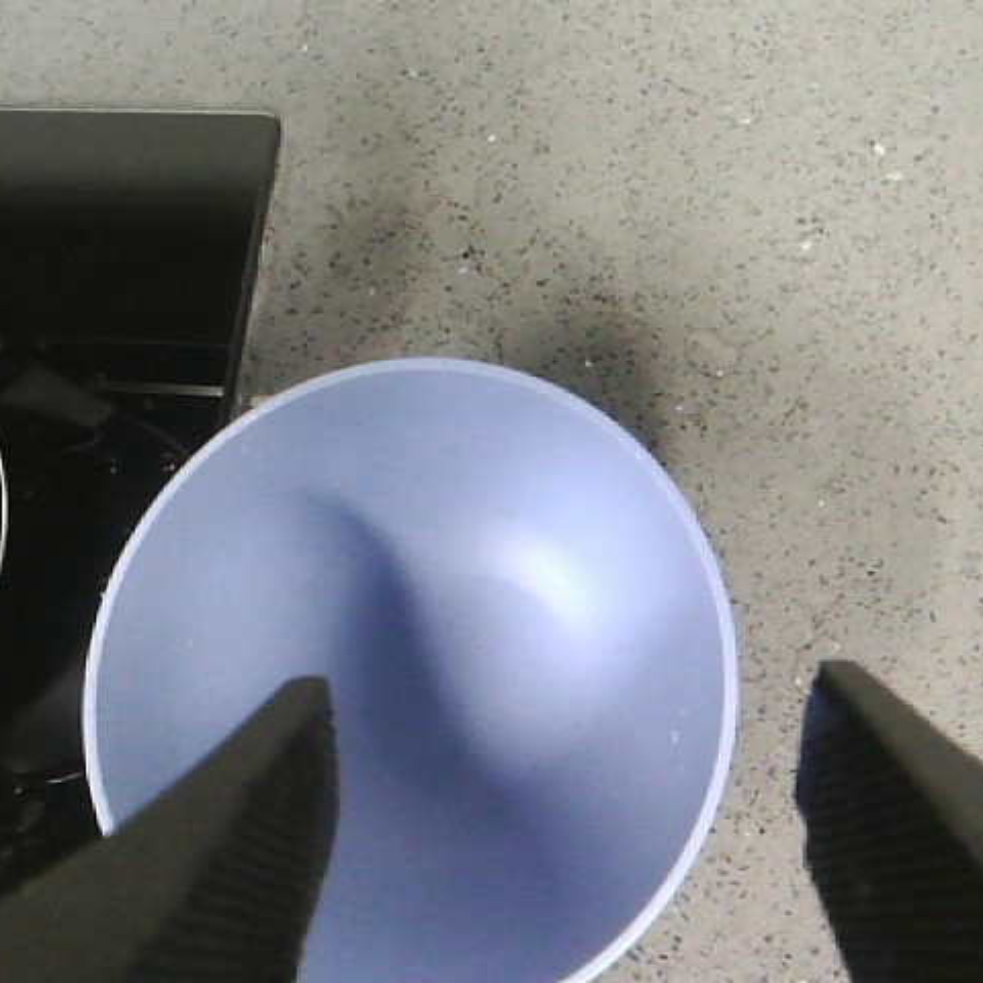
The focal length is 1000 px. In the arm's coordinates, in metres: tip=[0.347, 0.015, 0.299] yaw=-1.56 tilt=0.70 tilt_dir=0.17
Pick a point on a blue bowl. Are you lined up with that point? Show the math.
Blue bowl: at (431, 533)
Going straight down, the gripper lands at: (663, 775)
Error right in the image ≈ -0.060 m
Error up in the image ≈ 0.067 m
Image right, in the arm's axes = (cos(yaw), sin(yaw)) = (cos(-1.56), sin(-1.56)) = (0.011, -1.000)
Image up, in the arm's axes = (-sin(yaw), cos(yaw)) = (1.000, 0.011)
Move = error right × image right + error up × image up = -0.060 × (0.011, -1.000) + 0.067 × (1.000, 0.011) = (0.066, 0.061) m
Target = tip + move = (0.347, 0.015) + (0.066, 0.061) = (0.413, 0.076) m
Length of the move = √(0.066² + 0.061²) = 0.090 m
Lined up (within 0.02 m)? 0.090 ≥ 0.02, so no
